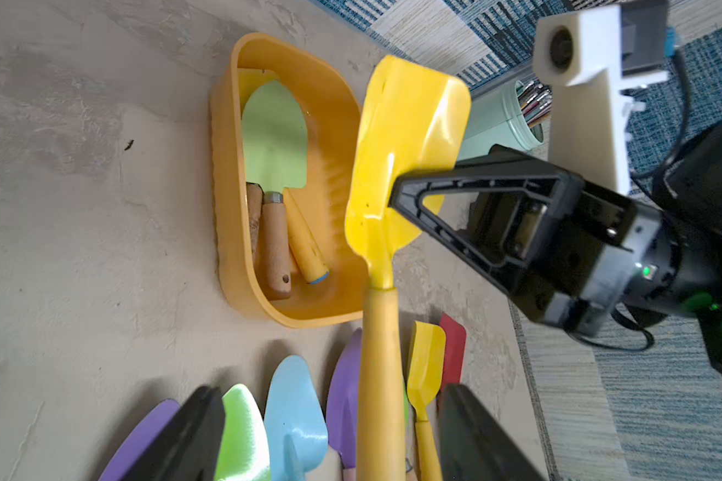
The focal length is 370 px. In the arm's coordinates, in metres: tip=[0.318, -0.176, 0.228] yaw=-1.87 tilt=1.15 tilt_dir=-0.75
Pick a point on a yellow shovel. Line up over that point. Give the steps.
Yellow shovel: at (415, 109)
Where the gripper would land: (98, 405)
Gap right in the picture ≈ 0.046 m
Gap up in the picture ≈ 0.113 m
Picture right, in the arm's axes = (cos(yaw), sin(yaw)) = (cos(-1.87), sin(-1.87)) = (-0.295, -0.956)
Picture up, in the arm's axes = (-sin(yaw), cos(yaw)) = (0.956, -0.295)
Move = gap right × picture right + gap up × picture up = 0.046 × (-0.295, -0.956) + 0.113 × (0.956, -0.295) = (0.094, -0.077) m
Goal = tip + move = (0.318, -0.176) + (0.094, -0.077) = (0.412, -0.253) m
Length of the move = √(0.094² + (-0.077)²) = 0.122 m
Lined up to begin with (within 0.02 m)? 0.122 ≥ 0.02, so no
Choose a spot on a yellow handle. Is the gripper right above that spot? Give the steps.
Yellow handle: at (382, 428)
Where the gripper would land: (98, 405)
Gap right in the picture ≈ 0.077 m
Gap up in the picture ≈ -0.009 m
Picture right, in the arm's axes = (cos(yaw), sin(yaw)) = (cos(-1.87), sin(-1.87)) = (-0.295, -0.956)
Picture up, in the arm's axes = (-sin(yaw), cos(yaw)) = (0.956, -0.295)
Move = gap right × picture right + gap up × picture up = 0.077 × (-0.295, -0.956) + (-0.009) × (0.956, -0.295) = (-0.031, -0.071) m
Goal = tip + move = (0.318, -0.176) + (-0.031, -0.071) = (0.287, -0.247) m
Length of the move = √((-0.031)² + (-0.071)²) = 0.077 m
Lined up (within 0.02 m)? 0.077 ≥ 0.02, so no
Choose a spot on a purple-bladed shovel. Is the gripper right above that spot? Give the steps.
Purple-bladed shovel: at (342, 399)
Where the gripper would land: (98, 405)
Gap right in the picture ≈ 0.207 m
Gap up in the picture ≈ 0.005 m
Picture right, in the arm's axes = (cos(yaw), sin(yaw)) = (cos(-1.87), sin(-1.87)) = (-0.295, -0.956)
Picture up, in the arm's axes = (-sin(yaw), cos(yaw)) = (0.956, -0.295)
Move = gap right × picture right + gap up × picture up = 0.207 × (-0.295, -0.956) + 0.005 × (0.956, -0.295) = (-0.056, -0.199) m
Goal = tip + move = (0.318, -0.176) + (-0.056, -0.199) = (0.262, -0.375) m
Length of the move = √((-0.056)² + (-0.199)²) = 0.207 m
Lined up (within 0.02 m)? 0.207 ≥ 0.02, so no
